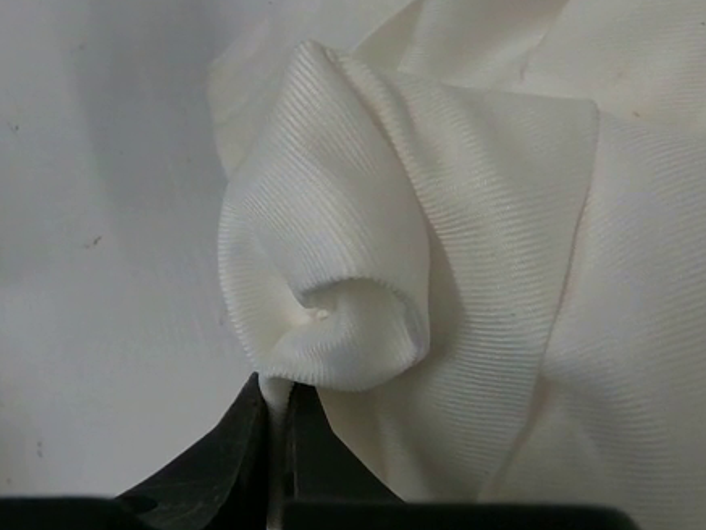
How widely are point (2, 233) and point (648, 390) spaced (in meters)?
0.31

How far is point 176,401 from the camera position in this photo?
26.1 cm

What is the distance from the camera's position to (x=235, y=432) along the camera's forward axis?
10.2 centimetres

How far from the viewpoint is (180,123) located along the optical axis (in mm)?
248

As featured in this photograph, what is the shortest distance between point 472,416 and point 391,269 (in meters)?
0.04

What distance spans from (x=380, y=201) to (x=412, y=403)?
0.04 m

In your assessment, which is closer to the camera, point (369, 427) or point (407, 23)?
point (369, 427)

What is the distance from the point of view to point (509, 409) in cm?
12.0

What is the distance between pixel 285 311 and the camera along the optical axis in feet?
0.40

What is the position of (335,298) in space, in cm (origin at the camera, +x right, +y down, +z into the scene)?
(-0.3, 0.6, 11.2)

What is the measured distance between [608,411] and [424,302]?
0.04 m

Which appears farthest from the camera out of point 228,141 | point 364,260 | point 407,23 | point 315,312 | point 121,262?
point 121,262

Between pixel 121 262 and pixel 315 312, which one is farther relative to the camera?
pixel 121 262

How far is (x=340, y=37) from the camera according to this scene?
210 millimetres

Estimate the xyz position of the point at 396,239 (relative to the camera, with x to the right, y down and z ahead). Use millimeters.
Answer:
(7, -4, 104)

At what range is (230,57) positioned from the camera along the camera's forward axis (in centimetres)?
23.4

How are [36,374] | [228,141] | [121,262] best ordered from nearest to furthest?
[228,141]
[121,262]
[36,374]

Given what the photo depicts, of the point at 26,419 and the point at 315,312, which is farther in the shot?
the point at 26,419

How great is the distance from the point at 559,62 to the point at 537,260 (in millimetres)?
67

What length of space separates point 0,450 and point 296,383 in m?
0.28

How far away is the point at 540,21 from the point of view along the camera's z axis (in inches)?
6.35

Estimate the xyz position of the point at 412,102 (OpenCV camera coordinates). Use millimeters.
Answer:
(10, -28, 114)

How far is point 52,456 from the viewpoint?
0.31m
